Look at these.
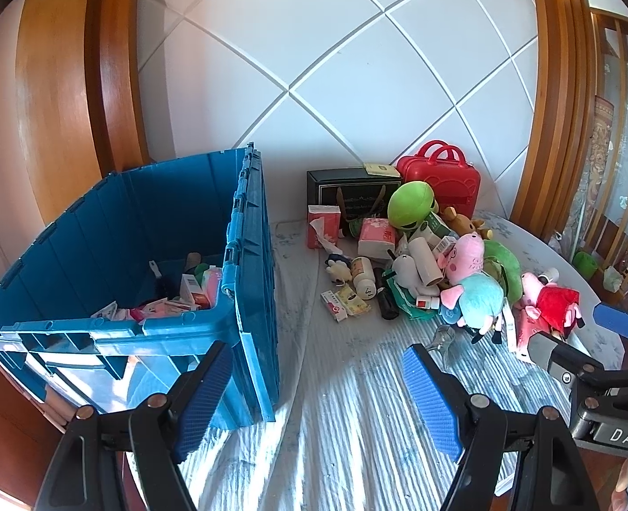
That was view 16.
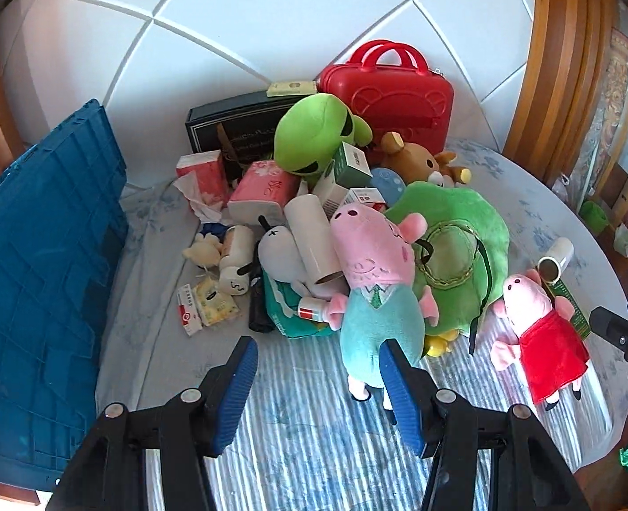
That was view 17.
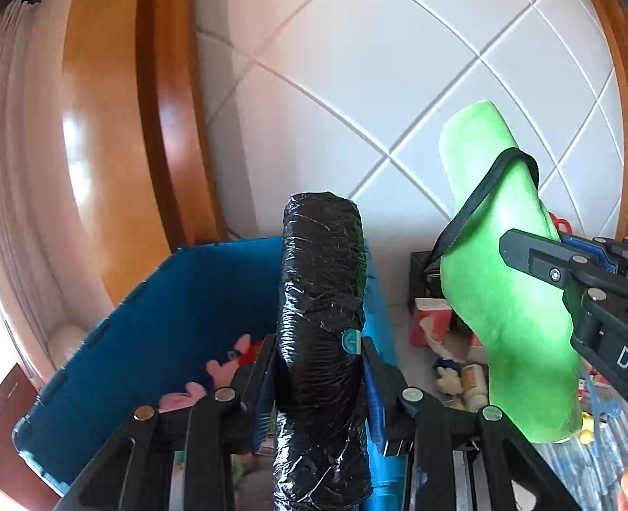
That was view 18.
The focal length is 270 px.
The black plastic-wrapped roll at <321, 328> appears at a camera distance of 10 centimetres.
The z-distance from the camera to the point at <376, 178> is 66 centimetres.
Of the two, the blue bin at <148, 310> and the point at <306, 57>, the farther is the point at <306, 57>.
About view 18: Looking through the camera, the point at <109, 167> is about 50 centimetres away.
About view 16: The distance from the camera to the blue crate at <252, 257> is 24 centimetres.
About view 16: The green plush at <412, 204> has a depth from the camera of 61 centimetres.
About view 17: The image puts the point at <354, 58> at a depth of 47 centimetres.
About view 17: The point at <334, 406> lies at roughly 29 centimetres from the camera.
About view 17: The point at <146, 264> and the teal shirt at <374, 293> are 41 centimetres apart.
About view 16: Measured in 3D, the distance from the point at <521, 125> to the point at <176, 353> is 140 centimetres.
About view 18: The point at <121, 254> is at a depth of 60 centimetres.
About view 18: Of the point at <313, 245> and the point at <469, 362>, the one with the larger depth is the point at <469, 362>.
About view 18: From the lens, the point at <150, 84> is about 46 centimetres away.
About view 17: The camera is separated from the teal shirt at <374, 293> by 25 centimetres.
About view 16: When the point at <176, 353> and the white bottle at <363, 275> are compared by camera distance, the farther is the white bottle at <363, 275>.
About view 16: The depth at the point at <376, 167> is 81 centimetres.
